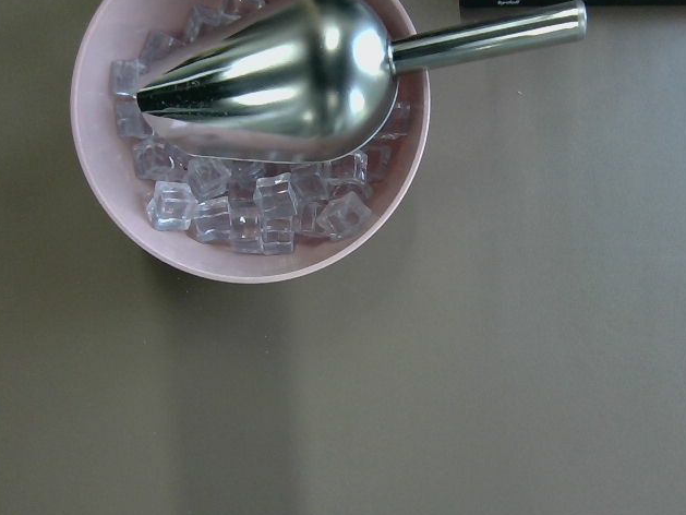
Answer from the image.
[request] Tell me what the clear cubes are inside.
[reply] The clear cubes are inside a pink bowl.
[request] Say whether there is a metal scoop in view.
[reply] Yes, there is.
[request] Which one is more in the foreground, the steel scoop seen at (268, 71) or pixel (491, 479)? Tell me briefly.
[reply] The steel scoop seen at (268, 71).
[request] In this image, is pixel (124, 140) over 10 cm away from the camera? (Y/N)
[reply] Y
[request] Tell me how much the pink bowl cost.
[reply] I can't tell the bowl's price from the photo.
